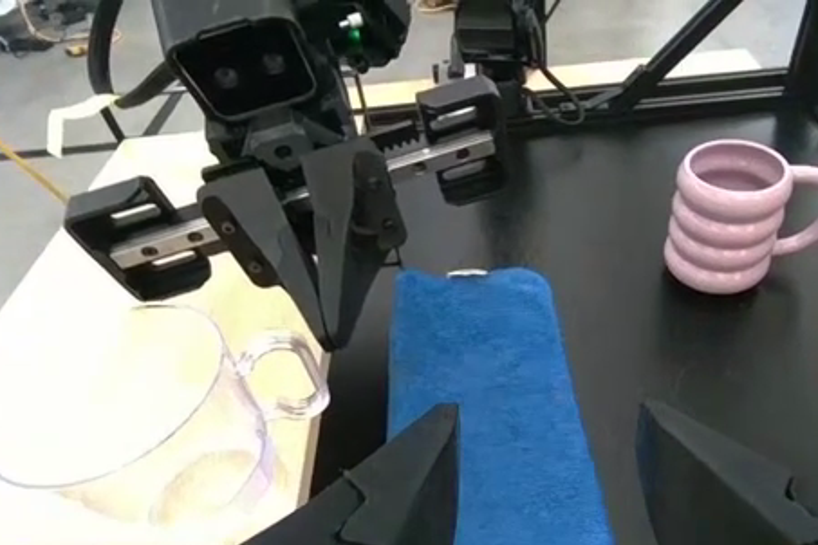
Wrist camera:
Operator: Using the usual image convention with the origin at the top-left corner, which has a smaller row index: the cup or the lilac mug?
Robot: the lilac mug
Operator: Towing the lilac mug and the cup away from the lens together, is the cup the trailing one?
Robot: yes
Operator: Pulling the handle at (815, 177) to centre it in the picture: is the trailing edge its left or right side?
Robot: right
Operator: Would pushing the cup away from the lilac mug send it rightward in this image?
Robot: no
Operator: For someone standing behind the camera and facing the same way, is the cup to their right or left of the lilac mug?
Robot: left
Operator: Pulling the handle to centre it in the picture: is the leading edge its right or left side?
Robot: left
